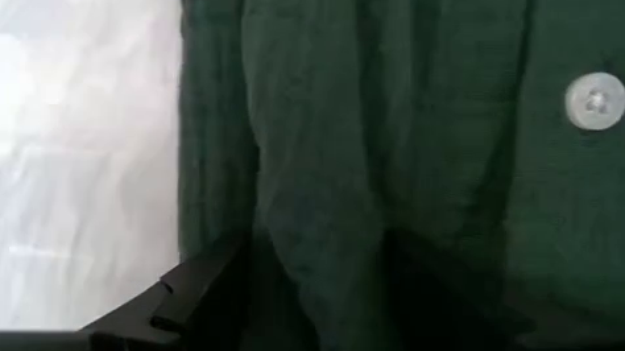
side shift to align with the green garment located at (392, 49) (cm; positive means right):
2.0
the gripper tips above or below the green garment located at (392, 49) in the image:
below
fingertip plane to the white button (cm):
1.0
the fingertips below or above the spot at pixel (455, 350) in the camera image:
above
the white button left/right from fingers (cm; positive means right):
6.9
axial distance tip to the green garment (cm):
1.9
